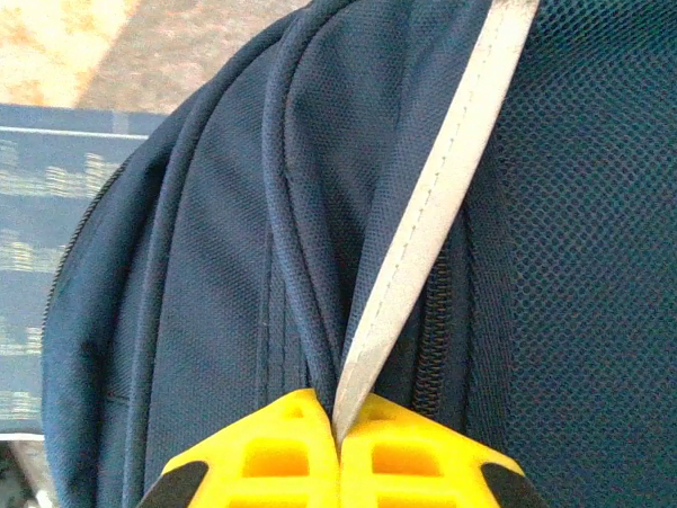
what is the distance from camera to point 301,61 minus the distance to point 304,499
3.8 cm
What is the direct line distance between point 315,116 and point 252,141?
2.0 cm
Quick one: point 140,79 nearer the lens than point 582,375? (yes/no)
No
From where this photo was taken, how far away is point 624,11?
9.0 cm
what depth is point 315,116 at
9.5 cm
